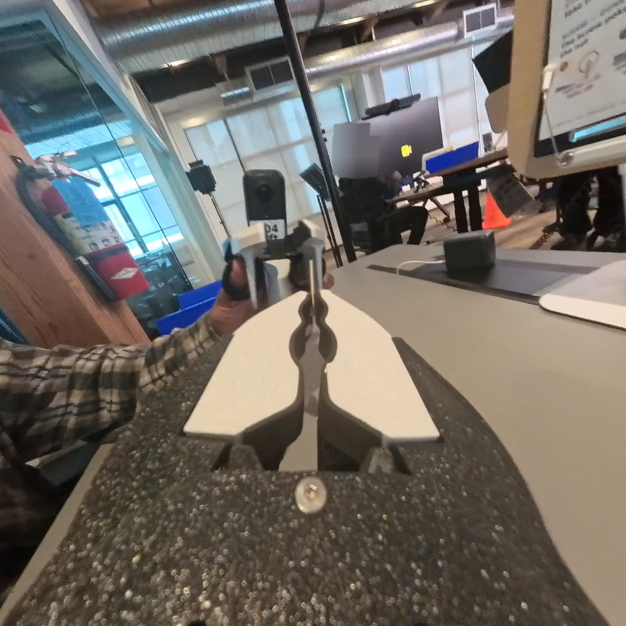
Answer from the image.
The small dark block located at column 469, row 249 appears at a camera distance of 0.47 meters.
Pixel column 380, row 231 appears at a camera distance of 2.42 meters.
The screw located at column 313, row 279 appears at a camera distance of 0.20 meters.
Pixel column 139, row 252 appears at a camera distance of 4.19 meters.
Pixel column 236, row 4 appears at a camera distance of 2.42 meters.
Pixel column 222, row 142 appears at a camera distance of 4.48 meters.
